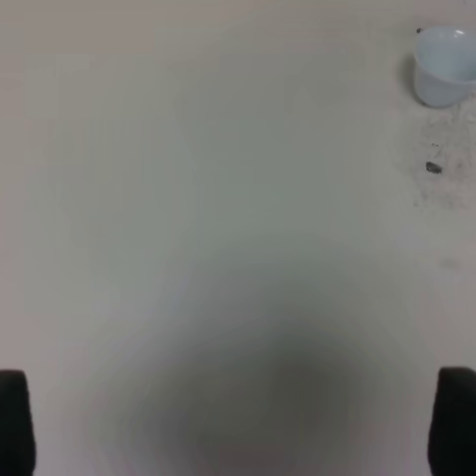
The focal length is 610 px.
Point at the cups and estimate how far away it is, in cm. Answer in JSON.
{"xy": [448, 65], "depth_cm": 46.1}
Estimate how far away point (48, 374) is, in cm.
34.5
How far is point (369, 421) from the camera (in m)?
0.342
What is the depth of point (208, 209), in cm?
41.1
